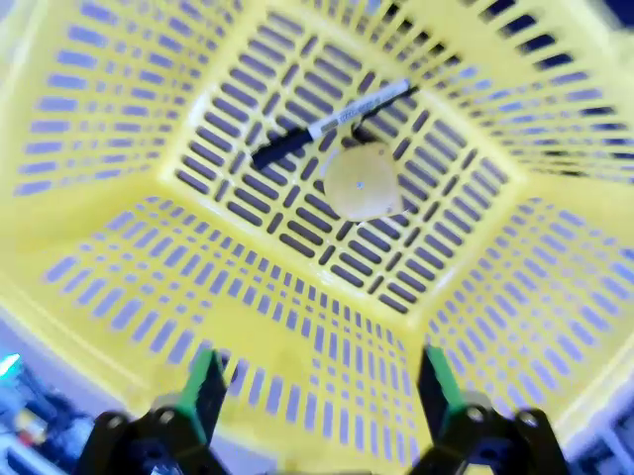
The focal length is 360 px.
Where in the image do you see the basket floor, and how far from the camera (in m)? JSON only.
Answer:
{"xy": [119, 287], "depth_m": 0.185}

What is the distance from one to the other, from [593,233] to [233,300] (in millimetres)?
257

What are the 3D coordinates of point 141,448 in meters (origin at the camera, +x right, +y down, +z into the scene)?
(-0.050, 0.057, 0.083)

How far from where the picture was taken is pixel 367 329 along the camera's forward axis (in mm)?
303

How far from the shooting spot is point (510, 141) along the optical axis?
0.243m

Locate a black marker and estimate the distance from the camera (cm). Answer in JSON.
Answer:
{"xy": [333, 124], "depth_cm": 26.5}

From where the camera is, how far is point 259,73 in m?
0.262

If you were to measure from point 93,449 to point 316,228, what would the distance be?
0.826ft

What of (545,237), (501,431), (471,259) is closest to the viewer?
(501,431)

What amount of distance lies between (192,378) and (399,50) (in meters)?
0.238

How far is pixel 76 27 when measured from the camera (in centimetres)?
11.4

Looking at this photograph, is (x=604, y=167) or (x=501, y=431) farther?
(x=604, y=167)

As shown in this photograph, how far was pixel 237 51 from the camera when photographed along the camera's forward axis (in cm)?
25.3

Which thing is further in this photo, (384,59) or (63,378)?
(63,378)

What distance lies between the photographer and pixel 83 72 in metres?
0.140

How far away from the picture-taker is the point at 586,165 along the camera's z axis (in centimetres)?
18.4

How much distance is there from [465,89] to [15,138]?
269 mm

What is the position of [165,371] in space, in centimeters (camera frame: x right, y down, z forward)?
(-7.6, 6.2, 16.3)

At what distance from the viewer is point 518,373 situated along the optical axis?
205 millimetres

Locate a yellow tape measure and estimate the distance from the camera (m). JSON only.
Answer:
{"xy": [362, 183], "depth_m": 0.270}
